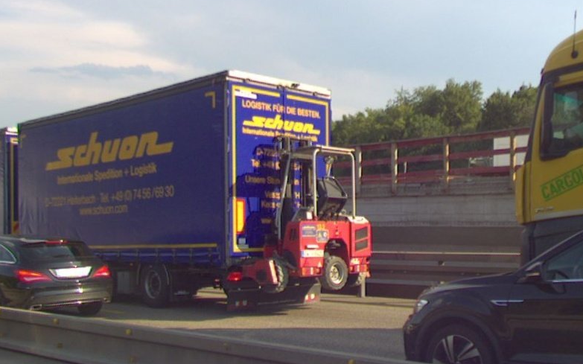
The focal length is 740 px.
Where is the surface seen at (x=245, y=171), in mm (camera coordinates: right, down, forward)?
(-774, -162, 12776)

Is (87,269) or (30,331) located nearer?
(30,331)

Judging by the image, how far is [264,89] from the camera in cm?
1318

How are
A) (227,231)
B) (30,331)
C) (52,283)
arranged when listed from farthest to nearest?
(227,231) > (52,283) > (30,331)

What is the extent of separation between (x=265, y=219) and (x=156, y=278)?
261cm

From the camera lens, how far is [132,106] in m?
14.7

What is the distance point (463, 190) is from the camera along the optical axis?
19.7 m

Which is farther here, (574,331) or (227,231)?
(227,231)

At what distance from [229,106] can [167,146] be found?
1981mm

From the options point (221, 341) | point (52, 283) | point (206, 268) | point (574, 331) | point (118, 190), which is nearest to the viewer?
point (574, 331)

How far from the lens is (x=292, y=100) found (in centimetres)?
1379

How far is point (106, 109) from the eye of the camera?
51.0ft

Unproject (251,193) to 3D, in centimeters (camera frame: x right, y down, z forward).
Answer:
(-68, 20, 1285)

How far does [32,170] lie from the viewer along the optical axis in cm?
1769

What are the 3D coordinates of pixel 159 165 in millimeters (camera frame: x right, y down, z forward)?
(-2406, -278, 13929)

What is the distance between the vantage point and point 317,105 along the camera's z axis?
1420cm

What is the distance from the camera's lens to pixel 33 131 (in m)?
17.6

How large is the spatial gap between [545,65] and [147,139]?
26.7 feet

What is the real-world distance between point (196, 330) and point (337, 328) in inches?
82.9

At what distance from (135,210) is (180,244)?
1515mm

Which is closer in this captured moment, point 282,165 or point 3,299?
point 3,299

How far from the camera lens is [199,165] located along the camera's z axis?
13074 mm

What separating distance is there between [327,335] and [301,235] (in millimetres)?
2161
